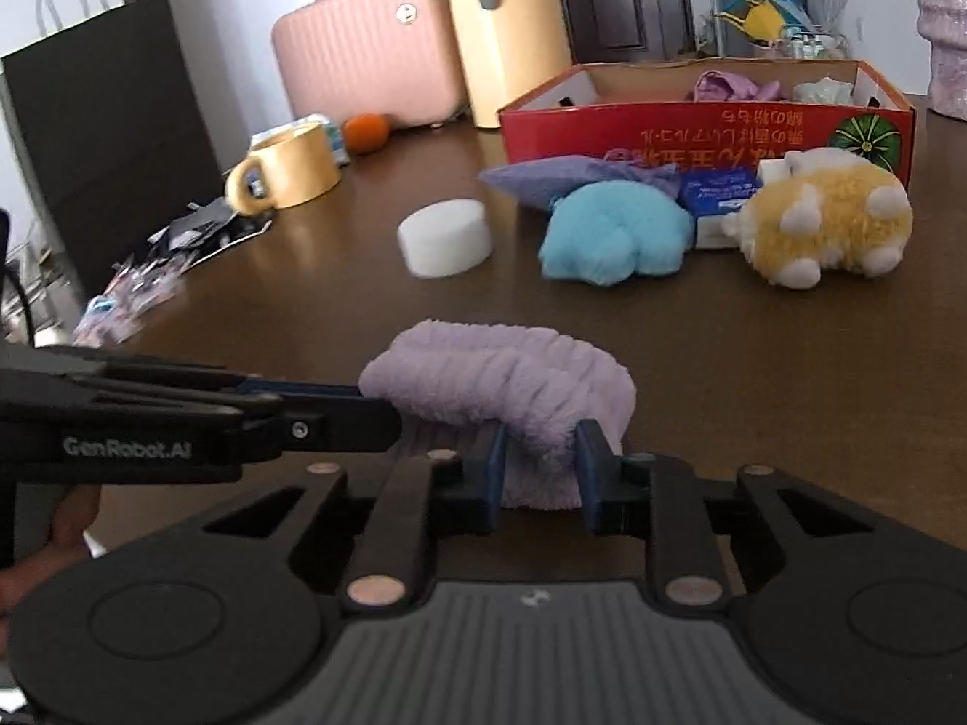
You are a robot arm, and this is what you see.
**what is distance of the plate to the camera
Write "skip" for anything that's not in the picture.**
skip

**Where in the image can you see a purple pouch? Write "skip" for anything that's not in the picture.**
x=574, y=180

